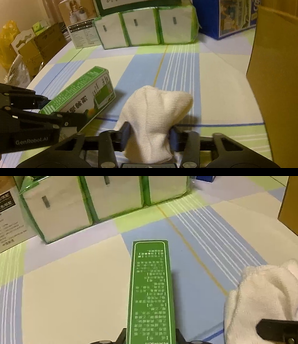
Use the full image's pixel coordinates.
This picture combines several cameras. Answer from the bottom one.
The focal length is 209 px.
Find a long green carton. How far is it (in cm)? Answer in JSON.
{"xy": [151, 306], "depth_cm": 13.2}
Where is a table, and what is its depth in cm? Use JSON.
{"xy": [68, 283], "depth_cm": 22.7}
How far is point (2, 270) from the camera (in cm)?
24.9
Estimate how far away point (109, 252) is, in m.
0.252
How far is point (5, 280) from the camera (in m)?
0.238
